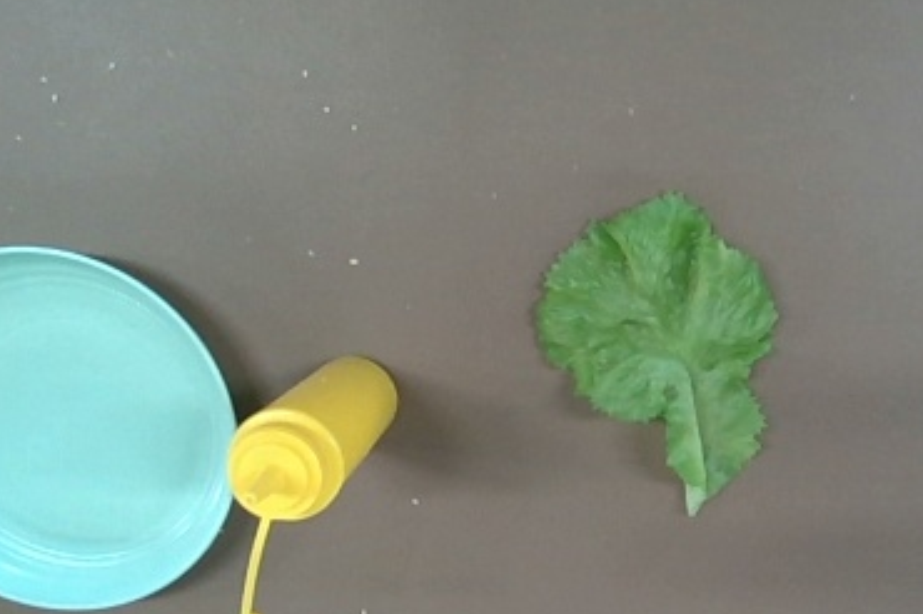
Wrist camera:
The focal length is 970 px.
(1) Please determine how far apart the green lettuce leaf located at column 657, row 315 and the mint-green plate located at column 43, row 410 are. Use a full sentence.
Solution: Between the green lettuce leaf located at column 657, row 315 and the mint-green plate located at column 43, row 410, the distance is 33.7 cm.
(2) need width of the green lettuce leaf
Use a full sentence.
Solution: The physical width of the green lettuce leaf comes out to 14.2 cm.
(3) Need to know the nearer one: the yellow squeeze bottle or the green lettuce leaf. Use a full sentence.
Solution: Of the yellow squeeze bottle and the green lettuce leaf, the one in front from the camera's view is the yellow squeeze bottle.
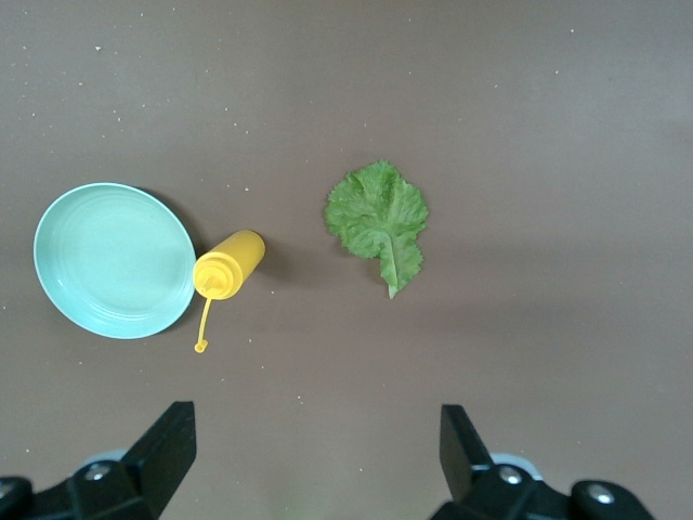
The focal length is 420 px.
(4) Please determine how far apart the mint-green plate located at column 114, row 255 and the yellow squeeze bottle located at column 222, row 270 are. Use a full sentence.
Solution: Between the mint-green plate located at column 114, row 255 and the yellow squeeze bottle located at column 222, row 270, the distance is 23.2 cm.
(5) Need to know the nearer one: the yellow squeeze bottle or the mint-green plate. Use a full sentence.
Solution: Of the yellow squeeze bottle and the mint-green plate, the one in front from the camera's view is the yellow squeeze bottle.
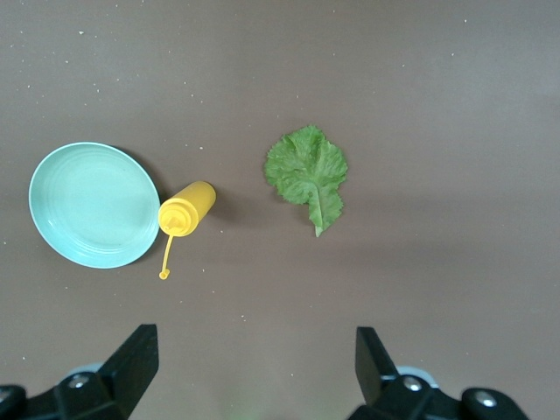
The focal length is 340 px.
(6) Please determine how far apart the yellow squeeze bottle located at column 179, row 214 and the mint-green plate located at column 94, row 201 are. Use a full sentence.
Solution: Between the yellow squeeze bottle located at column 179, row 214 and the mint-green plate located at column 94, row 201, the distance is 23.2 cm.
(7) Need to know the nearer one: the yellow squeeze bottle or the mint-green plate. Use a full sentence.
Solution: Of the yellow squeeze bottle and the mint-green plate, the one in front from the camera's view is the yellow squeeze bottle.
